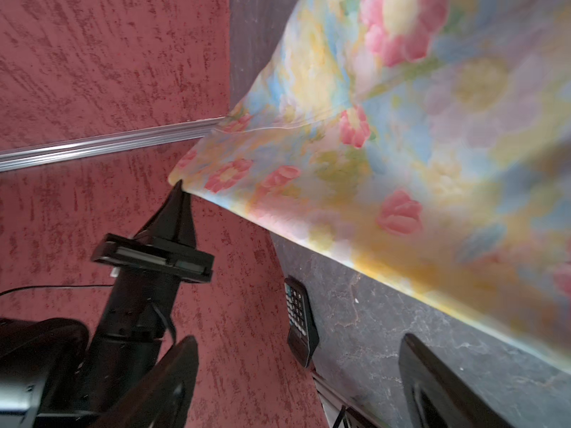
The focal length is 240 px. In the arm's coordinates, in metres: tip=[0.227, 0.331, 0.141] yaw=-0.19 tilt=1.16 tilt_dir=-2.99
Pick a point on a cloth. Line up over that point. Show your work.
Cloth: at (407, 144)
Going straight down, the gripper lands at: (484, 248)
Gap right in the image: about -0.074 m
Gap up in the image: about 0.017 m
Image right, in the arm's axes = (cos(yaw), sin(yaw)) = (cos(-0.19), sin(-0.19)) = (0.982, -0.189)
Image up, in the arm's axes = (-sin(yaw), cos(yaw)) = (0.189, 0.982)
Move = gap right * image right + gap up * image up = -0.074 * (0.982, -0.189) + 0.017 * (0.189, 0.982) = (-0.069, 0.031) m
Target = tip + move = (0.227, 0.331) + (-0.069, 0.031) = (0.158, 0.362) m
Distance to move = sqrt((-0.069)^2 + 0.031^2) = 0.076 m
Lined up already (within 0.02 m)? 0.076 >= 0.02, so no
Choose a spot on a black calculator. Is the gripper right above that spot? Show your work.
Black calculator: at (303, 335)
Going straight down, the gripper lands at: (484, 248)
Gap right in the image: about -0.136 m
Gap up in the image: about -0.415 m
Image right, in the arm's axes = (cos(yaw), sin(yaw)) = (cos(-0.19), sin(-0.19)) = (0.982, -0.189)
Image up, in the arm's axes = (-sin(yaw), cos(yaw)) = (0.189, 0.982)
Move = gap right * image right + gap up * image up = -0.136 * (0.982, -0.189) + (-0.415) * (0.189, 0.982) = (-0.212, -0.382) m
Target = tip + move = (0.227, 0.331) + (-0.212, -0.382) = (0.015, -0.051) m
Distance to move = sqrt((-0.212)^2 + (-0.382)^2) = 0.437 m
Lined up (within 0.02 m)? 0.437 >= 0.02, so no
